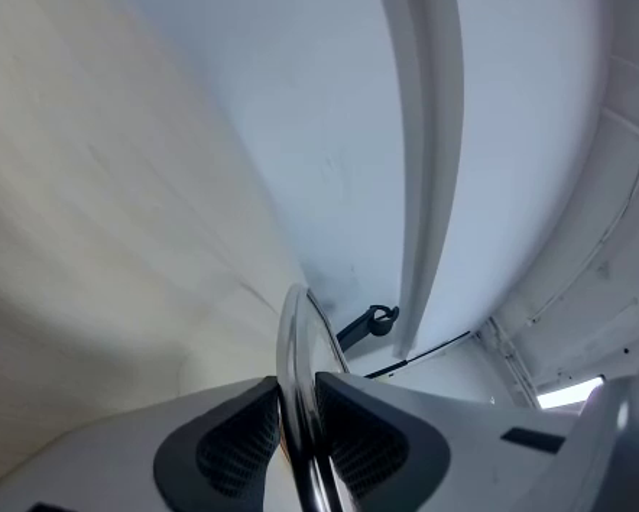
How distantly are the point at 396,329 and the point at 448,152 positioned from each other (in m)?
1.922

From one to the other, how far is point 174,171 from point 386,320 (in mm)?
1234

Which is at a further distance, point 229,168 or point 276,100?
point 276,100

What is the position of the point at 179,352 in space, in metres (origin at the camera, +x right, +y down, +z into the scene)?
(-0.080, 0.056, 0.104)

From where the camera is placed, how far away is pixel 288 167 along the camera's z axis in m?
0.771

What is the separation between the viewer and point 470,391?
3.113m

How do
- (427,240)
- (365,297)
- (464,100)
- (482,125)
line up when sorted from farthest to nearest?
1. (365,297)
2. (427,240)
3. (482,125)
4. (464,100)

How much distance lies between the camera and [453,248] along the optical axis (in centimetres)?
118.7

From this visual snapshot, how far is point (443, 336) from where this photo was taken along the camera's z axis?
103.93 inches

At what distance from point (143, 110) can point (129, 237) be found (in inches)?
5.84

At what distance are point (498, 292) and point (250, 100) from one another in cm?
303.7

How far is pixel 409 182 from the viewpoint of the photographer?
38.87 inches

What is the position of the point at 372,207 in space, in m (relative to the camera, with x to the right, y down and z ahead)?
(0.254, -0.233, 1.027)

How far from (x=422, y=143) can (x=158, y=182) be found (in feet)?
3.326

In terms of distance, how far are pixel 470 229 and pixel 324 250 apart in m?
0.844

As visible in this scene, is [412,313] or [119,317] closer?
[119,317]

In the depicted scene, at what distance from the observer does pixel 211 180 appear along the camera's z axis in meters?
0.265

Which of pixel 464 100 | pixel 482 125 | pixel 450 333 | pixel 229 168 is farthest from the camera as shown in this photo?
pixel 450 333

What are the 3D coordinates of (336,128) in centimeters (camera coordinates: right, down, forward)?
(6.4, -45.8, 72.1)

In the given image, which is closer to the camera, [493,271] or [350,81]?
[350,81]

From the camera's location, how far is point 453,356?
140.45 inches

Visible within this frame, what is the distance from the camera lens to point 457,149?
745 mm

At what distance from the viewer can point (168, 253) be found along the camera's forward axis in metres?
0.129
